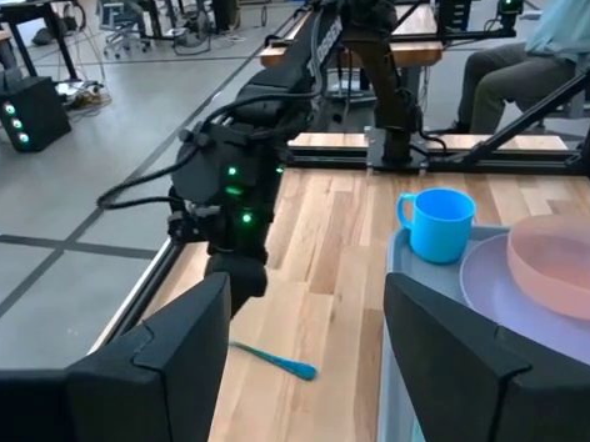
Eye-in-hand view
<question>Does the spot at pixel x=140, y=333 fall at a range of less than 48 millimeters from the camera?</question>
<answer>No.</answer>
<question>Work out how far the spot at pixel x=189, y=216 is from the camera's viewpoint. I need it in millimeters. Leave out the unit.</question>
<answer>408</answer>
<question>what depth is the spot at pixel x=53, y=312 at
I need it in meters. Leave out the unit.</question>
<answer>1.748</answer>
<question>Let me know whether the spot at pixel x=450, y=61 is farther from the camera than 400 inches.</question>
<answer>No.</answer>
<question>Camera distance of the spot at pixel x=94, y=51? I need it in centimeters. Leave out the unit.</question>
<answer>496.7</answer>
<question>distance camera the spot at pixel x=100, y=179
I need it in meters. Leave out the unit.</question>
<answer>2.722</answer>
